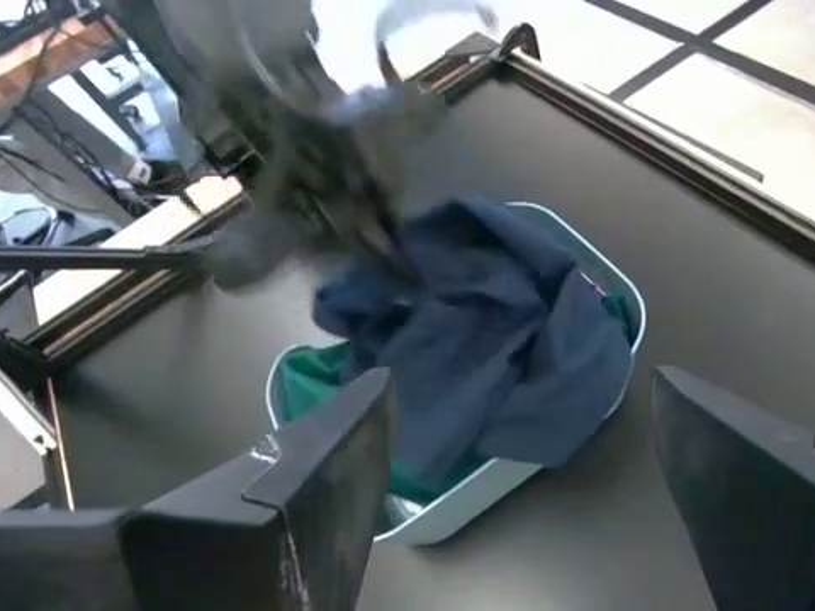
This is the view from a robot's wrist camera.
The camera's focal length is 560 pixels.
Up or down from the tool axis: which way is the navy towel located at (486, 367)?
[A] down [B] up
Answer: [A]
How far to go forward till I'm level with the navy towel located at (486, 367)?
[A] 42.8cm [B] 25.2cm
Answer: [B]
